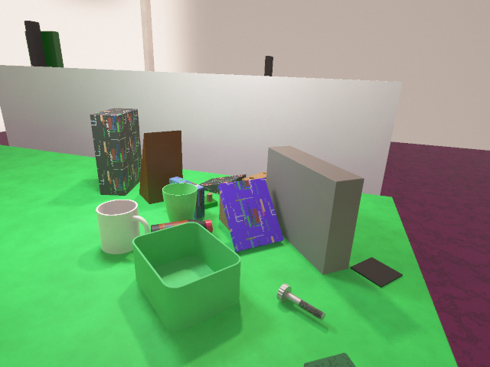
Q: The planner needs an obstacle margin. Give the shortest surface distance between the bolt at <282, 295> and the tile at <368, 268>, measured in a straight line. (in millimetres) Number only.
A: 149
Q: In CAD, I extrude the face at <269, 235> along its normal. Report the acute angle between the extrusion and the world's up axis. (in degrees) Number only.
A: 49
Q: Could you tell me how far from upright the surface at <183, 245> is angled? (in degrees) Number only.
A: 0
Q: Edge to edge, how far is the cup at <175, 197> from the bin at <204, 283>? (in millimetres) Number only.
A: 95
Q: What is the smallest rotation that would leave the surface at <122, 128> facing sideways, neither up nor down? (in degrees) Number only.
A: 0
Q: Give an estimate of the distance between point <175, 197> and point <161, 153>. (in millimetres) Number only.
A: 201
